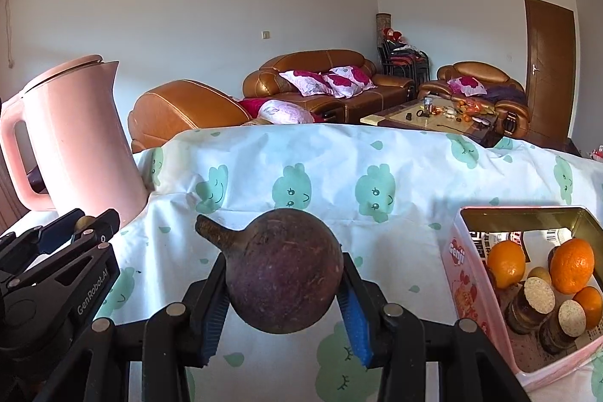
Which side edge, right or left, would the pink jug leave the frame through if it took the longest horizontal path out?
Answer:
right
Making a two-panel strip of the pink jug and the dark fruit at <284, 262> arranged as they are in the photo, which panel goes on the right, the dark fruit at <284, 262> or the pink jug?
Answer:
the dark fruit
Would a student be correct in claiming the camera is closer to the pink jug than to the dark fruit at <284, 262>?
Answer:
no
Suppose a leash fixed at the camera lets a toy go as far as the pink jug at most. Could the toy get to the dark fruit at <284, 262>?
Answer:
yes
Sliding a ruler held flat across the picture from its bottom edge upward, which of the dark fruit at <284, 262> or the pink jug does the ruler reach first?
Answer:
the dark fruit
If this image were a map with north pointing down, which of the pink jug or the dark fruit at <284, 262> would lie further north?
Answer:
the dark fruit
